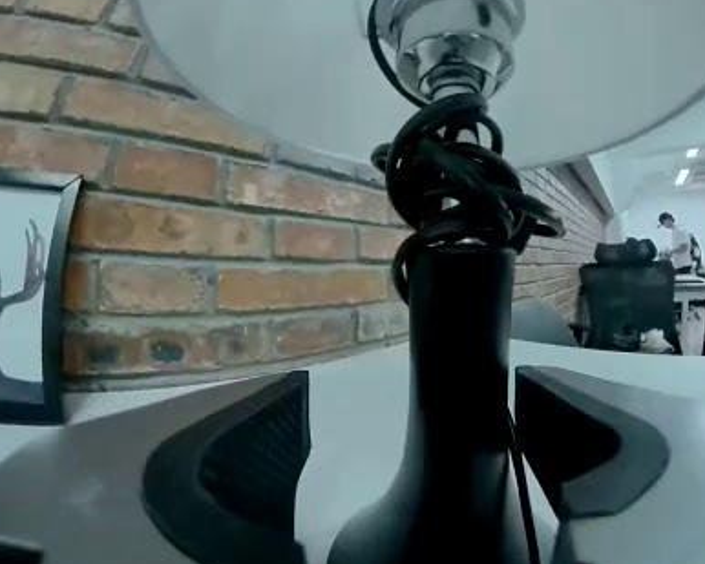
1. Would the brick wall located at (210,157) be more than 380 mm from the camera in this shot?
no
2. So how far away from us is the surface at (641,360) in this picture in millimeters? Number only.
235
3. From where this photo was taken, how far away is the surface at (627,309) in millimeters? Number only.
948
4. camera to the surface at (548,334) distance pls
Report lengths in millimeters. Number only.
604
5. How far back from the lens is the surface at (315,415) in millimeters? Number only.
256
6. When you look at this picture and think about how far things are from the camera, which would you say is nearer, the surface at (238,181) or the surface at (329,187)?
surface at (238,181)
